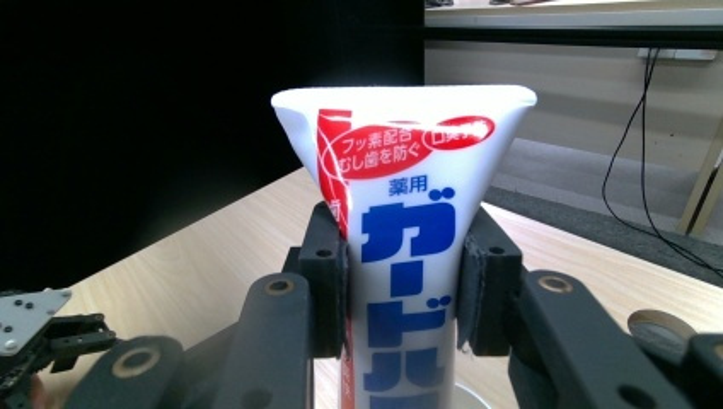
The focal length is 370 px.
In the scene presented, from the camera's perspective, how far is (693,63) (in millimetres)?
1003

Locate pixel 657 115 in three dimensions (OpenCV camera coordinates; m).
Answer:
(0.899, -0.270, 1.115)

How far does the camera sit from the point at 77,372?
0.381 meters

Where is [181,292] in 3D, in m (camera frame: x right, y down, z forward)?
(-0.222, 0.109, 0.457)

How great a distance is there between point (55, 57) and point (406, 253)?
0.895 metres

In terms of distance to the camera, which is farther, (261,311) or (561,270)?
(561,270)

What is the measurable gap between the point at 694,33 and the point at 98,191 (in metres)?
1.295

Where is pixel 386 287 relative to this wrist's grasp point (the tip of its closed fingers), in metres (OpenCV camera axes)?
(-0.003, 0.013, -0.027)

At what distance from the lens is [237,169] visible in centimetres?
102.6

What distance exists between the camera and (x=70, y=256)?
0.809 m

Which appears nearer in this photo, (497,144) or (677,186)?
(497,144)

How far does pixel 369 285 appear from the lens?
0.086 metres

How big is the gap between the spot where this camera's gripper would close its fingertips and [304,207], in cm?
47.2

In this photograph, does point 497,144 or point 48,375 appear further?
point 48,375

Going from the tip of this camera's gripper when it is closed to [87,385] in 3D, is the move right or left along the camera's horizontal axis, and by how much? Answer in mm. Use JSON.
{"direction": "left", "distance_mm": 46}

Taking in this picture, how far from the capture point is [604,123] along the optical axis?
122.7 centimetres

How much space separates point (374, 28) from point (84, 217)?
0.975 m

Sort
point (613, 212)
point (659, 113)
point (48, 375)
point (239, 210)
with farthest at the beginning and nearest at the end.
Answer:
point (613, 212) > point (659, 113) > point (239, 210) > point (48, 375)

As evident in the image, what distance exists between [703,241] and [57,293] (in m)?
1.672

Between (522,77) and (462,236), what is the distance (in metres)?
1.444

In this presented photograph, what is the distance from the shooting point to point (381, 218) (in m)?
0.081

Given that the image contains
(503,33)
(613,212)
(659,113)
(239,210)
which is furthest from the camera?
(613,212)

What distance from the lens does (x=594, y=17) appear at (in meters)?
0.987

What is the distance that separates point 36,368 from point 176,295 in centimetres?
15.2

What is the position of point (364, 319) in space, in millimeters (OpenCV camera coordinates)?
(1, 28, 88)

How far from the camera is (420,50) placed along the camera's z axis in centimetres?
140.5

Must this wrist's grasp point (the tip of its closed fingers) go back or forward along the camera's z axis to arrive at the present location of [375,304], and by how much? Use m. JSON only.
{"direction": "back", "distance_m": 0.025}
